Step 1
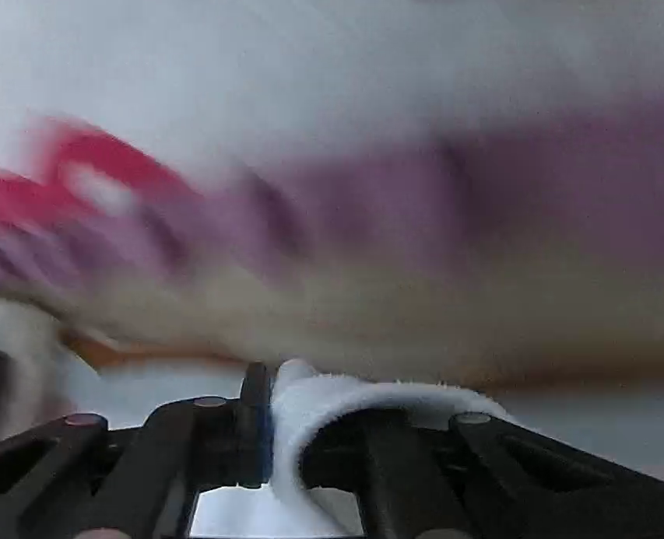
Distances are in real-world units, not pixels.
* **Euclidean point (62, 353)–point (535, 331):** 37.1 centimeters.
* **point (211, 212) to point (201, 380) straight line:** 15.4 centimeters.
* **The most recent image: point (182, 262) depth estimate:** 24.2 centimeters.
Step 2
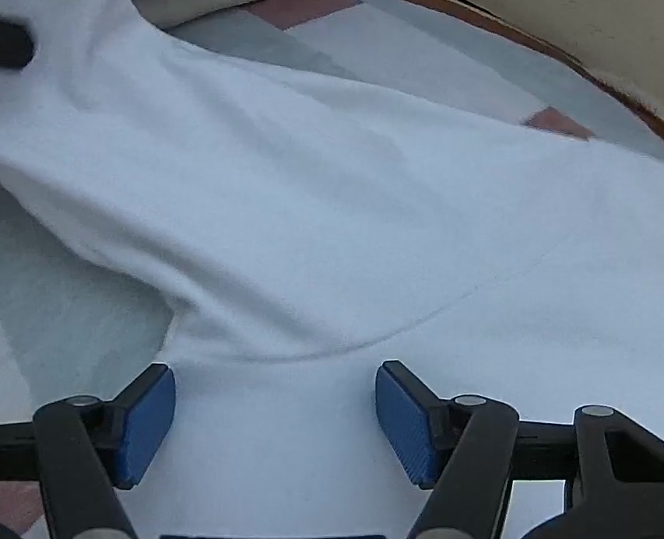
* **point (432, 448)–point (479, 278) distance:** 8.1 centimeters.
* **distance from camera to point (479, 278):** 16.9 centimeters.
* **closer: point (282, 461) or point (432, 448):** Point (432, 448).
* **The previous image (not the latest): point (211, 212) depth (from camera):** 19.7 centimeters.
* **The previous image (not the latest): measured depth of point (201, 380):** 32.2 centimeters.
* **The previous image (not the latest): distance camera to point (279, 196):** 17.6 centimeters.
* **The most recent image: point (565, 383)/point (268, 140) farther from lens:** Point (268, 140).
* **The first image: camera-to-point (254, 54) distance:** 12.6 centimeters.
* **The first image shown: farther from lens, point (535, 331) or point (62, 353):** Point (62, 353).
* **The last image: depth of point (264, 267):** 16.1 centimeters.
